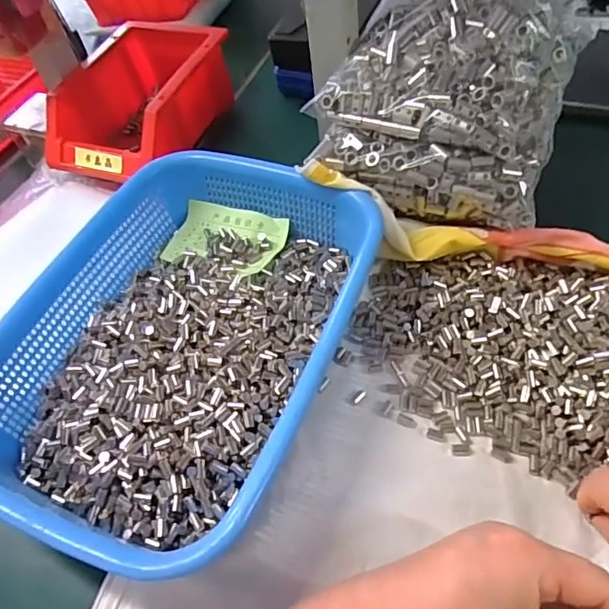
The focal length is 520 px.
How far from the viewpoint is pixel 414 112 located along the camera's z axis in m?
0.35

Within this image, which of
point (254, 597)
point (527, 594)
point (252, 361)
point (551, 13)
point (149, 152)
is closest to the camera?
point (527, 594)

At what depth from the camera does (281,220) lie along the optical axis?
434 mm

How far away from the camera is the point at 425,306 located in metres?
0.38

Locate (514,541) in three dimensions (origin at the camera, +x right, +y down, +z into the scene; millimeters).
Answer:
(95, 107, 237)

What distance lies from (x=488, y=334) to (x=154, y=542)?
0.25m

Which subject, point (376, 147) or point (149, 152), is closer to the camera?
point (376, 147)

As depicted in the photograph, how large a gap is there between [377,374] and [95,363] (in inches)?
7.67

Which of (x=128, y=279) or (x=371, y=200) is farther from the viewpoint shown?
(x=128, y=279)

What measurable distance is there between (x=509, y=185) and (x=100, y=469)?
31.3 centimetres

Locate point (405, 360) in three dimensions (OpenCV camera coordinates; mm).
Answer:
(72, 40, 374)

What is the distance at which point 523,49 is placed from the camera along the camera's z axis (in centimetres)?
36.1

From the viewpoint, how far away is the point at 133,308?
387 mm

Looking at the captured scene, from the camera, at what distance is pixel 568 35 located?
41.6 cm

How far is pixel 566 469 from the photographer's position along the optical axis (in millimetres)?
318

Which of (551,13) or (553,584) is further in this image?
(551,13)

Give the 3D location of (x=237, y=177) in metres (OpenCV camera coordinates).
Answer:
(-0.054, -0.102, 0.420)

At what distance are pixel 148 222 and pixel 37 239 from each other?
0.12m

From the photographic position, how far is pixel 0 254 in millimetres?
442

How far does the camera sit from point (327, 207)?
400mm

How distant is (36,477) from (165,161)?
0.24 metres

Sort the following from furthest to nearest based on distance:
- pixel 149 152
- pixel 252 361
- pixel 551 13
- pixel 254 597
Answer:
pixel 149 152, pixel 551 13, pixel 252 361, pixel 254 597

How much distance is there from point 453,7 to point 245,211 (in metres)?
0.22
